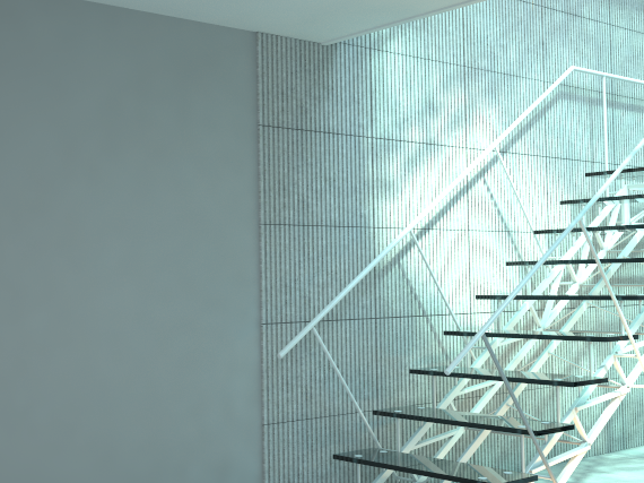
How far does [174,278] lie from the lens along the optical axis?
377 centimetres

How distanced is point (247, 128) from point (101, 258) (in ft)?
2.84

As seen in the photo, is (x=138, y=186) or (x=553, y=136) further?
(x=553, y=136)

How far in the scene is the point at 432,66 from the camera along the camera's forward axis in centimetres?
481

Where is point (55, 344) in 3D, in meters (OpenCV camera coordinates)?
(-0.92, 0.36, 3.43)

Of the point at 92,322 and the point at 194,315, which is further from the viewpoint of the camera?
the point at 194,315

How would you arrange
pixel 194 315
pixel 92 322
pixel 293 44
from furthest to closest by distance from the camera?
pixel 293 44, pixel 194 315, pixel 92 322

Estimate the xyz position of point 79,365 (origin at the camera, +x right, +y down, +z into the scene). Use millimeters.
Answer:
(-854, 438, 3487)

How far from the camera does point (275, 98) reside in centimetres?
413

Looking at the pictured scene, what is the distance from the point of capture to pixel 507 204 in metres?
5.16

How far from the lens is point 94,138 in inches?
140

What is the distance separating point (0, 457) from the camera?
3.27m

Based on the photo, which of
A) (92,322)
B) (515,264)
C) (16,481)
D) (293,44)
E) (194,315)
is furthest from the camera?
(515,264)

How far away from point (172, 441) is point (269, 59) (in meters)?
1.59

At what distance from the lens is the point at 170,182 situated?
149 inches

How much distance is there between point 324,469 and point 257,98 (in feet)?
5.17

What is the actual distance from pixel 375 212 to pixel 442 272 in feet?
1.70

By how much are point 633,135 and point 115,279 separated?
359 centimetres

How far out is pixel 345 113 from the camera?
441 centimetres

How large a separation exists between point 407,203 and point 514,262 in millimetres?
663

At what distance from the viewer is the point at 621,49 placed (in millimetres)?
5943

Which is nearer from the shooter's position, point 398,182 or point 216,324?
point 216,324

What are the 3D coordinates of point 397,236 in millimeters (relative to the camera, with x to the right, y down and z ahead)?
(330, -20, 4465)
